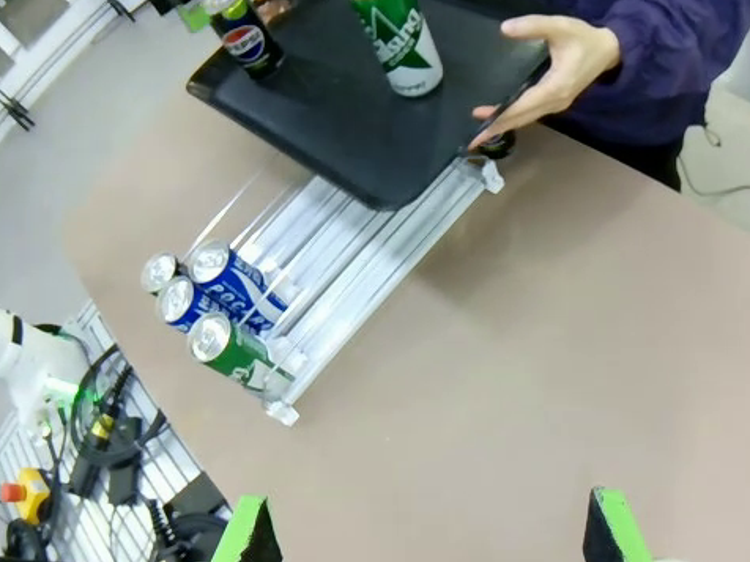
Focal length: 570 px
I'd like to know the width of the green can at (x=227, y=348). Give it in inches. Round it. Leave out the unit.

2

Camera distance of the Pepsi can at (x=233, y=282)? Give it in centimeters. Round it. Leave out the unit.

58

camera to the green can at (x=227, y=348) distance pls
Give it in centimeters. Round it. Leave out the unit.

52

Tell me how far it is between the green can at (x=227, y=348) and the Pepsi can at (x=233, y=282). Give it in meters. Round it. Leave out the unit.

0.09

